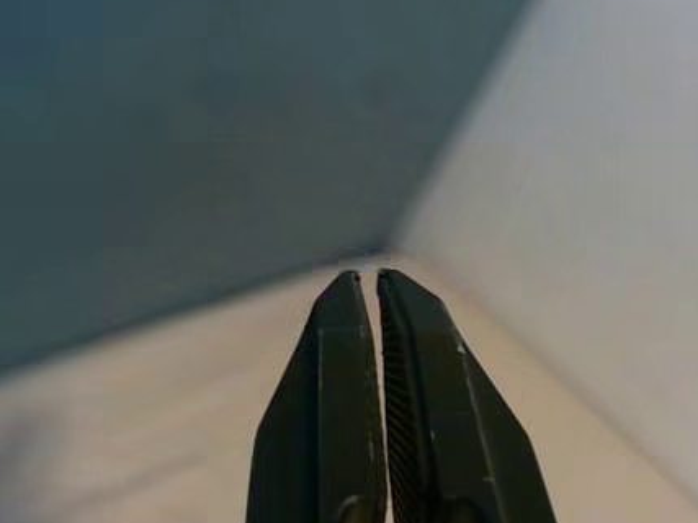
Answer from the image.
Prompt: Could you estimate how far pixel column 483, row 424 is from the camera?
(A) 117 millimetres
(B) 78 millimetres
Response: (B)

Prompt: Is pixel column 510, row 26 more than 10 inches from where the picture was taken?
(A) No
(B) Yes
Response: (B)

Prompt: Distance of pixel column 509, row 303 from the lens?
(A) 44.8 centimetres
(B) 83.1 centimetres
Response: (B)

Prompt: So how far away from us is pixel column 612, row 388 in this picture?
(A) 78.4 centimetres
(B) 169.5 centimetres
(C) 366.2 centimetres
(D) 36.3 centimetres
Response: (A)

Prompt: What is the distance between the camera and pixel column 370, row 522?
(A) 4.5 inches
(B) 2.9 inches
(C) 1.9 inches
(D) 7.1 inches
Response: (B)

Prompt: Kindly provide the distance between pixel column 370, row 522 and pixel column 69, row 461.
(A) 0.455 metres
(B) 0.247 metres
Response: (A)

